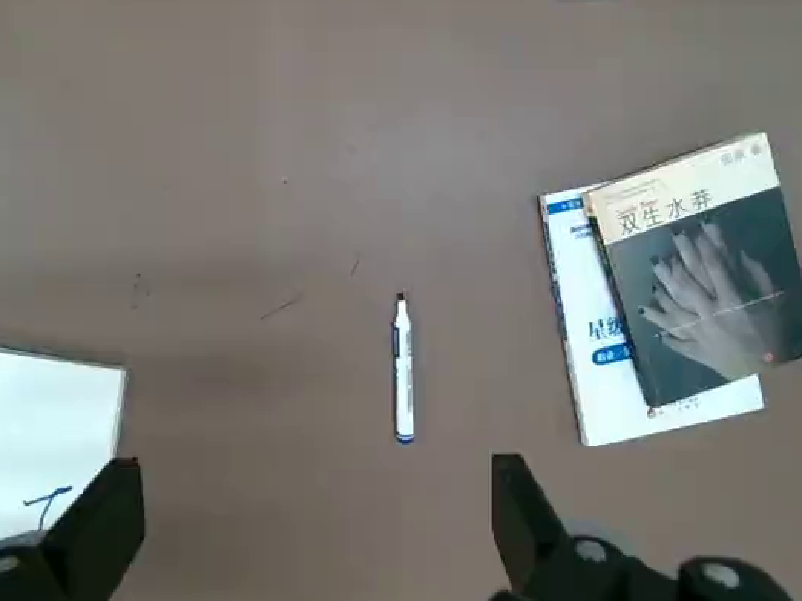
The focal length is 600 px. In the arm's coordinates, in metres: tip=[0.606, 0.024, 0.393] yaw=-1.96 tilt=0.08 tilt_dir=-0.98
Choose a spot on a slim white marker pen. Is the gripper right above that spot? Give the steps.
Slim white marker pen: at (402, 321)
Spot straight below the gripper: (327, 291)
Gap right in the picture ≈ 0.067 m
Gap up in the picture ≈ -0.027 m
Picture right, in the arm's axes = (cos(yaw), sin(yaw)) = (cos(-1.96), sin(-1.96)) = (-0.379, -0.925)
Picture up, in the arm's axes = (-sin(yaw), cos(yaw)) = (0.925, -0.379)
Move = gap right · picture right + gap up · picture up = 0.067 · (-0.379, -0.925) + (-0.027) · (0.925, -0.379) = (-0.050, -0.052) m
New position = tip + move = (0.606, 0.024) + (-0.050, -0.052) = (0.556, -0.028) m
Length of the move = √((-0.050)² + (-0.052)²) = 0.072 m
Lined up (within 0.02 m)? 0.072 ≥ 0.02, so no
